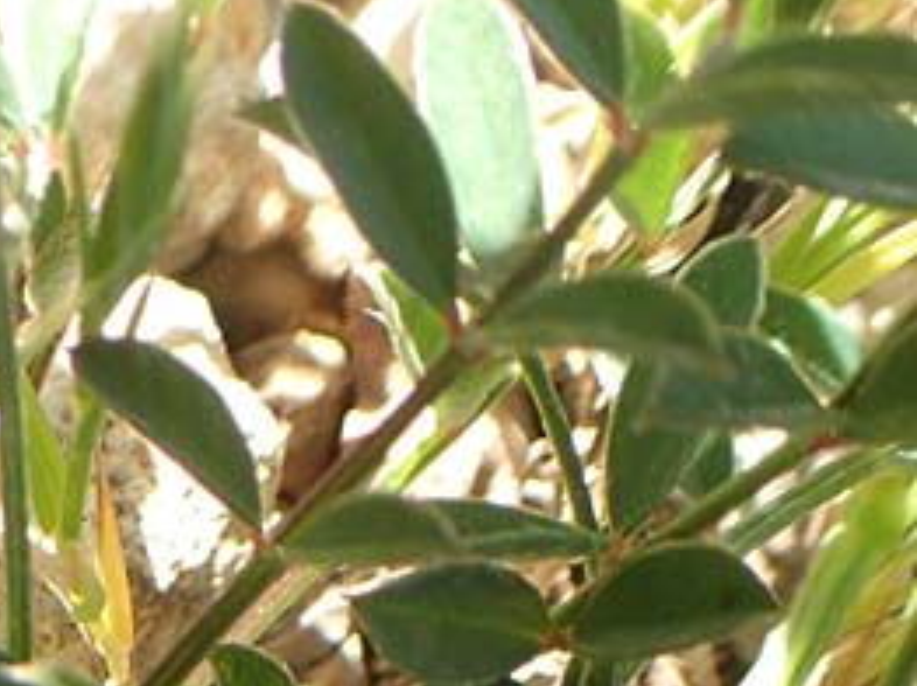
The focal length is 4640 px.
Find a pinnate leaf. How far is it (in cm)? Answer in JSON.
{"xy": [372, 152], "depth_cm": 23.9}
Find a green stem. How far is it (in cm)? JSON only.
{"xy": [379, 439], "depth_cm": 24.9}
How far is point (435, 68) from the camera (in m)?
0.266
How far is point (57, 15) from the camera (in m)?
0.287
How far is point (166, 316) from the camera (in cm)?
36.6
